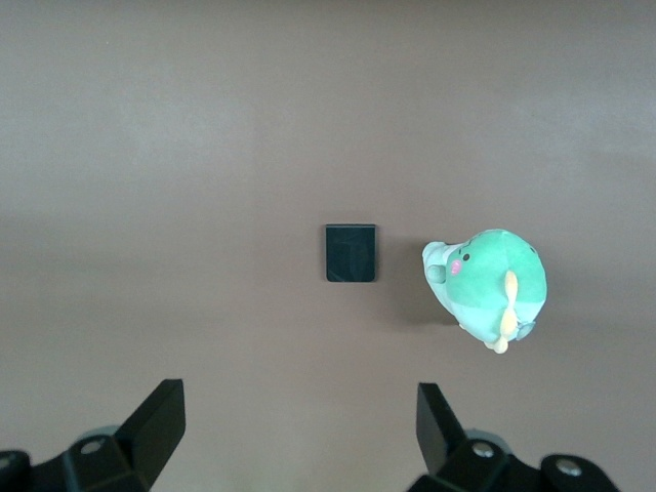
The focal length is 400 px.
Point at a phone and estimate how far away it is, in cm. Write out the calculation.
Pixel: (351, 253)
Edges: (351, 224), (351, 282)
Size in the image = 282 − 224 = 58 px
Physical size ≈ 8.5 cm
Depth = focal length × physical size ÷ size in the image = 400 × 8.5 ÷ 58 = 58.6 cm
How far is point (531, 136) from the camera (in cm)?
54.3
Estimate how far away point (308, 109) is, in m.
0.56
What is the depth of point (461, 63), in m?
0.54
